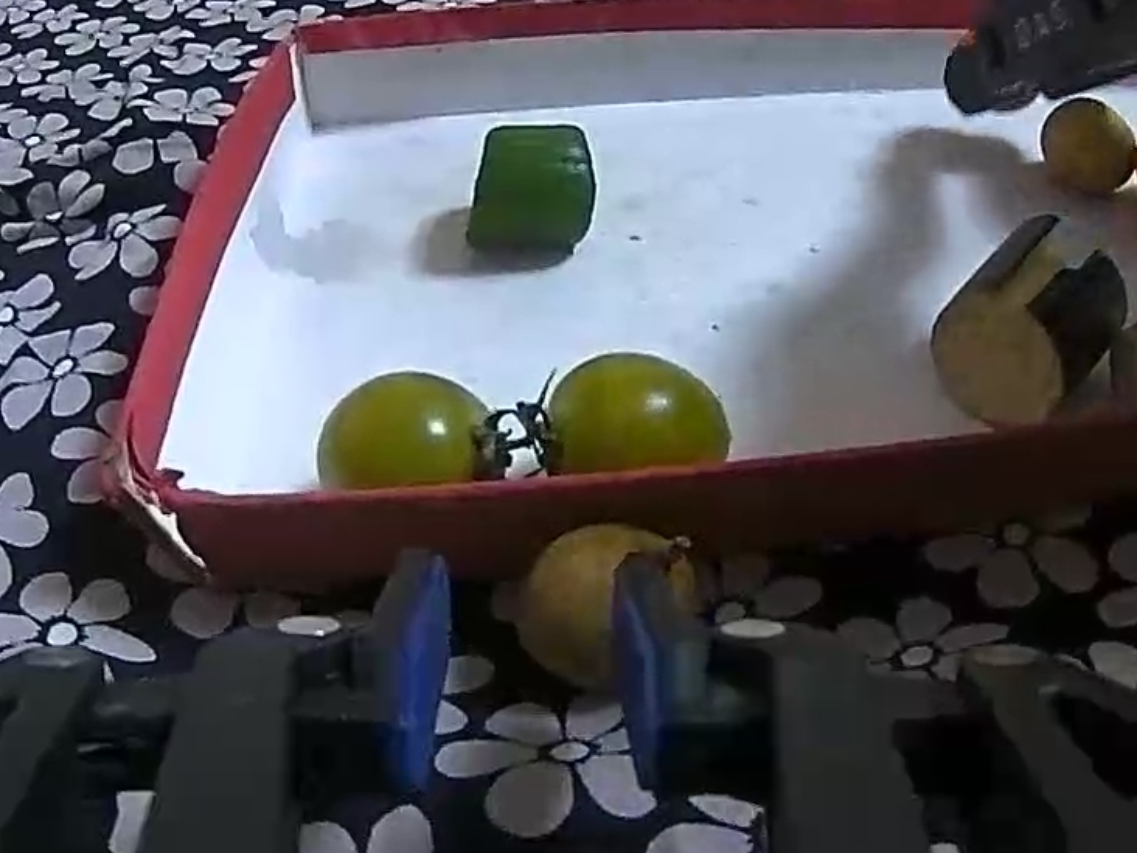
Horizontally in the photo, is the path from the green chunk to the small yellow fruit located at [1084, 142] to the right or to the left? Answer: right
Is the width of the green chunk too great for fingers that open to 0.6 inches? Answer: yes
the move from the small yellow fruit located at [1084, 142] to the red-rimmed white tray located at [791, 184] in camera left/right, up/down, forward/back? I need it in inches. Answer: 3.2 inches left, 0.5 inches down, 0.8 inches forward
